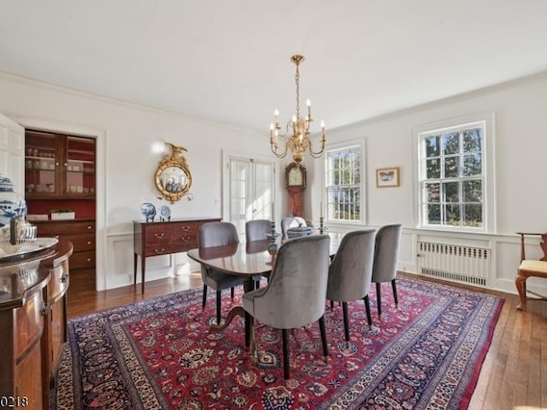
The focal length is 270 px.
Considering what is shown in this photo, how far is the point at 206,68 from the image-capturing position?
283cm

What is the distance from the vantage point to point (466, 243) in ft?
11.5

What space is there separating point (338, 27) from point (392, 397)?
8.68 feet

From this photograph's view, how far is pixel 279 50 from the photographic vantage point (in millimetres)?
2452

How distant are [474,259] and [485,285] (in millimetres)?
343

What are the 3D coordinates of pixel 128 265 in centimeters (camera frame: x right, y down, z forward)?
(-206, 85, 386)

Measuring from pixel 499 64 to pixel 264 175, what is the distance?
3.85 m

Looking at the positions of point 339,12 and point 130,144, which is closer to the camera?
point 339,12

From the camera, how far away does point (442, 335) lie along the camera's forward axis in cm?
222

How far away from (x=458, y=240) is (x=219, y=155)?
396 centimetres

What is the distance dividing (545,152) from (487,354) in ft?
8.08

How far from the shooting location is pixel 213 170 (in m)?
4.68

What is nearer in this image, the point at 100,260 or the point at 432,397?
the point at 432,397

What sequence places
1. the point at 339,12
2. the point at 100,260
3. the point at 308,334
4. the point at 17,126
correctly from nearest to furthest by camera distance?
the point at 339,12, the point at 308,334, the point at 17,126, the point at 100,260

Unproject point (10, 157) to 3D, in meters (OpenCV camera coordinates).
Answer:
(-2.76, -0.50, 2.90)

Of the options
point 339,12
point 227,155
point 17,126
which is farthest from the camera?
point 227,155

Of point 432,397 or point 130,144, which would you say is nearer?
point 432,397

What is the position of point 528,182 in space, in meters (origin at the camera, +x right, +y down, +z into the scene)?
(3.01, -0.27, 3.01)

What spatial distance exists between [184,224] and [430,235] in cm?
363

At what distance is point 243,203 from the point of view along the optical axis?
5.10 meters

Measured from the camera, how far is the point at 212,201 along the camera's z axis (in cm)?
467

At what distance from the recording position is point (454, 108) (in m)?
3.59

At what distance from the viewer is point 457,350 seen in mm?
1987
